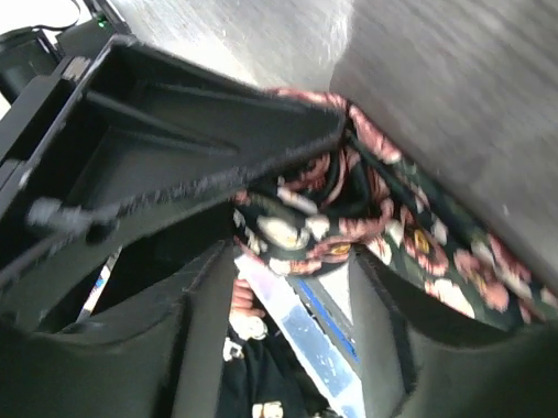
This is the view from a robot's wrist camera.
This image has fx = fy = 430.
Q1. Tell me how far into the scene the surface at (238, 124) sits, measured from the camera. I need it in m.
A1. 0.142 m from the camera.

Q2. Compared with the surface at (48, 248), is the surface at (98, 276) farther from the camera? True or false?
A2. True.

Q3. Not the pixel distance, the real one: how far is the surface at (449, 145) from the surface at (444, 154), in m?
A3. Best guess: 0.005 m.

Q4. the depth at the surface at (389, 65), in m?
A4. Roughly 0.115 m from the viewpoint.

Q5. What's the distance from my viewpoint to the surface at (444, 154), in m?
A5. The surface at (444, 154) sits about 0.116 m away.

